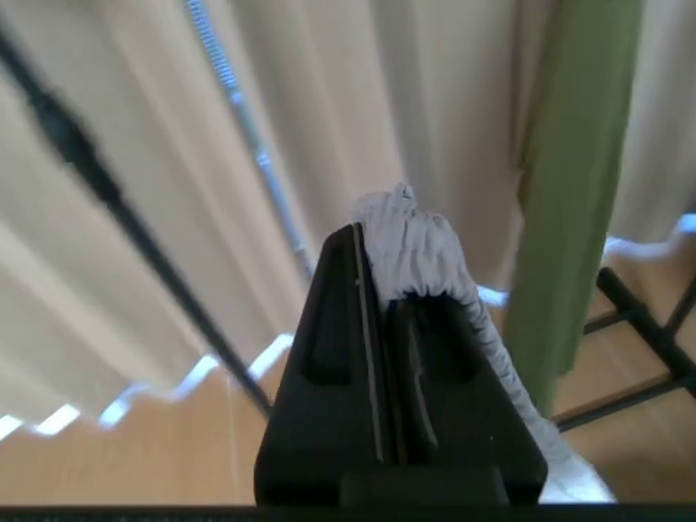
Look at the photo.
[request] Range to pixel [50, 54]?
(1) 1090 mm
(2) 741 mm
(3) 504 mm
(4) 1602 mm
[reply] 3
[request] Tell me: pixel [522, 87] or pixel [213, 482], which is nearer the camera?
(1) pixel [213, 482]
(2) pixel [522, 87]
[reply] 2
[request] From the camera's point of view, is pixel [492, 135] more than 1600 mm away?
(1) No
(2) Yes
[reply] 1
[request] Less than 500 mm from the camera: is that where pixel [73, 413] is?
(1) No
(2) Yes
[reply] 1
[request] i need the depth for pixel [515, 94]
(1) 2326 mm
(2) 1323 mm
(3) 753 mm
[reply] 3
